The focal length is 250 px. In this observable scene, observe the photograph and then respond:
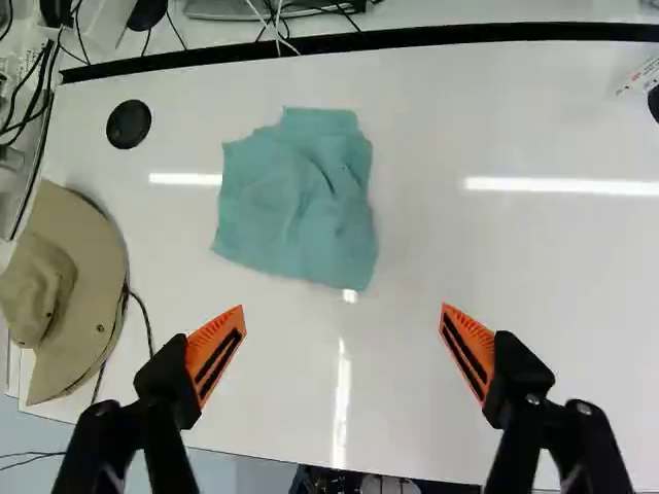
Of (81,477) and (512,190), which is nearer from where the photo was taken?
(81,477)

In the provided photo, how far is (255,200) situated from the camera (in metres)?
0.339

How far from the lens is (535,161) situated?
1.062ft

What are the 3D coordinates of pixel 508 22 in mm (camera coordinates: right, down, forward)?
(243, -341, 341)

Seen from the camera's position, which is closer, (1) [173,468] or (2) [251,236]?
(1) [173,468]

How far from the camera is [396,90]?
0.356 metres

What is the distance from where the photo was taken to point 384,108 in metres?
0.356

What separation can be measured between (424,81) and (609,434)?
416mm

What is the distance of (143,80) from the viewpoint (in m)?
0.411

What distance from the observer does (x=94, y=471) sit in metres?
0.079

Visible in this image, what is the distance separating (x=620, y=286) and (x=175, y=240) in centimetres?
61.4

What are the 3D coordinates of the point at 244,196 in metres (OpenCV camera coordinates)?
(-0.132, -0.086, 0.342)

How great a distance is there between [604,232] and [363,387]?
368 millimetres

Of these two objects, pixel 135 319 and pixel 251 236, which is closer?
pixel 251 236

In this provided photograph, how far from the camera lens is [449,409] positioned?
1.023ft

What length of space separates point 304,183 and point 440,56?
0.908 feet

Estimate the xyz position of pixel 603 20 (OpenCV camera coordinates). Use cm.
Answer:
(37.8, -34.0, 32.1)

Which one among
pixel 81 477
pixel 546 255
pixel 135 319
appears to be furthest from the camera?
pixel 135 319

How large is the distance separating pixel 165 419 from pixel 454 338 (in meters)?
0.154

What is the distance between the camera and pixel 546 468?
0.950ft

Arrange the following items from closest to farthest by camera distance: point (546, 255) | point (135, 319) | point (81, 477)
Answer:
point (81, 477), point (546, 255), point (135, 319)

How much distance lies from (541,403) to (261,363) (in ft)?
1.077

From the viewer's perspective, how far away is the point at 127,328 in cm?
38.1
